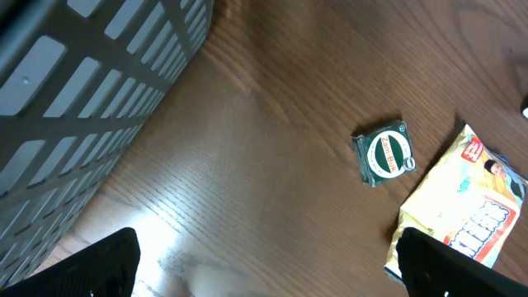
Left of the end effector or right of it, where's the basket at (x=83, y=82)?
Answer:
Left, as far as I can tell.
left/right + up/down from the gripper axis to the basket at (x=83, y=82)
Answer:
Move the gripper 7.8 cm to the left and 4.7 cm up.
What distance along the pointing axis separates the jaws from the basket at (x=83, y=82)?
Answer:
Roughly 4.4 cm.
